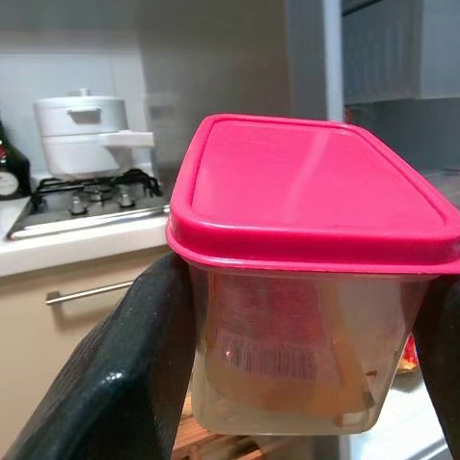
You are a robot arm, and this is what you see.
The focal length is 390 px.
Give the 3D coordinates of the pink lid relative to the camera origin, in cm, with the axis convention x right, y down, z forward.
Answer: 1.6, -0.5, 8.4
